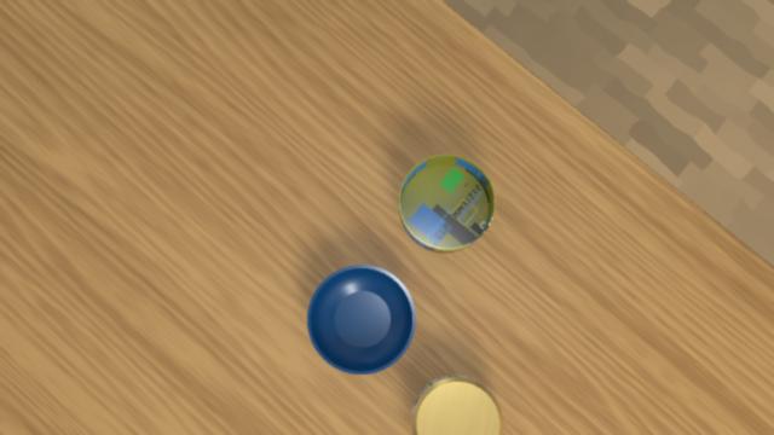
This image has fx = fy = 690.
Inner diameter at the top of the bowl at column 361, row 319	0.097 m
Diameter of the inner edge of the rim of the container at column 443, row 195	0.090 m
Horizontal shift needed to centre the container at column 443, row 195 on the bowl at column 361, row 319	0.138 m
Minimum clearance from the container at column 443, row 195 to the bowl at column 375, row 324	0.040 m
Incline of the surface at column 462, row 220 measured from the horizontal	0°
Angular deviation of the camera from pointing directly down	8°
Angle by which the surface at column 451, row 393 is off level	0°
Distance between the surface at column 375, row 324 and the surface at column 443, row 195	0.147 m
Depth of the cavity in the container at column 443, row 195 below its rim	0.038 m
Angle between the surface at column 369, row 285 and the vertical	61°
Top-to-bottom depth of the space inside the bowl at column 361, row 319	0.026 m
